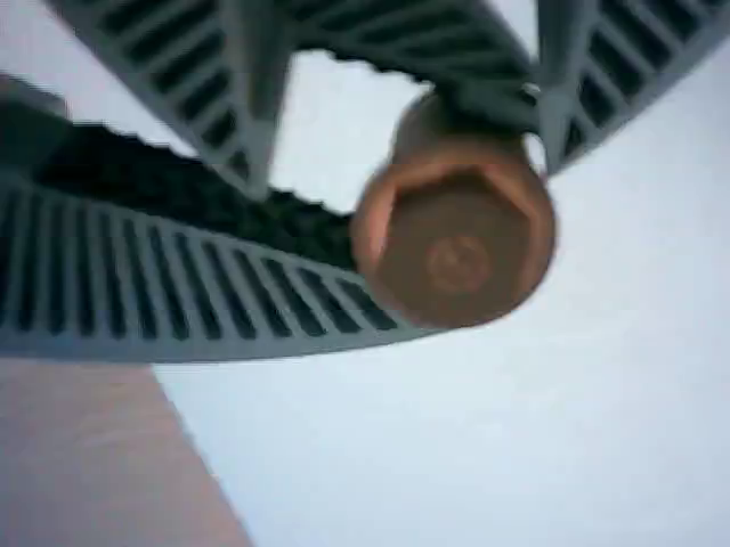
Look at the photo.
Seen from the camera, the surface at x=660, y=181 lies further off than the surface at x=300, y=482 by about 19 cm.
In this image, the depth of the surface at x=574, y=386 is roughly 35 cm.
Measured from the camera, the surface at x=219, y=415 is 26 cm away.
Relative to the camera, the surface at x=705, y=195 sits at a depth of 45 cm.
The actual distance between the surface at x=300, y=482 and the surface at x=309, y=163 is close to 21 cm.
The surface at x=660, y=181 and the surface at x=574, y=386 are 22 cm apart.
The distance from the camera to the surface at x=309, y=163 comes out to 37 cm.
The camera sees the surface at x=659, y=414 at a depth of 36 cm.
